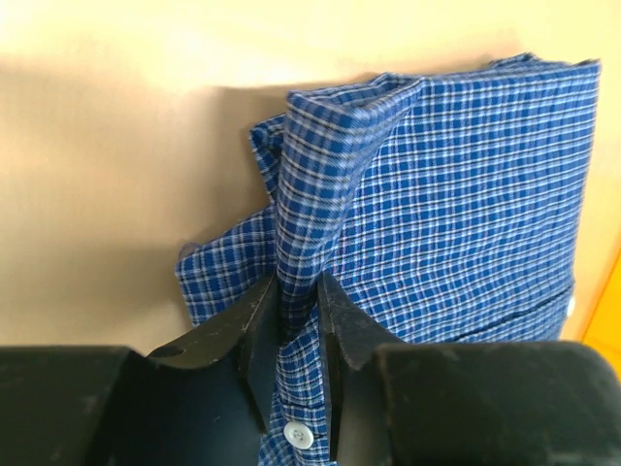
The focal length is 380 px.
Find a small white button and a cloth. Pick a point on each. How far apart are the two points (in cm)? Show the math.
Small white button: at (298, 434), depth ≈ 16.1 cm
Cloth: at (430, 189), depth ≈ 16.3 cm
Offset across the image ≈ 11.9 cm
Depth offset = 16.3 - 16.1 = 0.2 cm
Straight-line distance = √(offset across the image² + depth offset²) = √(11.9² + 0.2²) = 11.9 cm
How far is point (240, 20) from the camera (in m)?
0.126
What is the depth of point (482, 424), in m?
0.030
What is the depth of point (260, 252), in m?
0.141
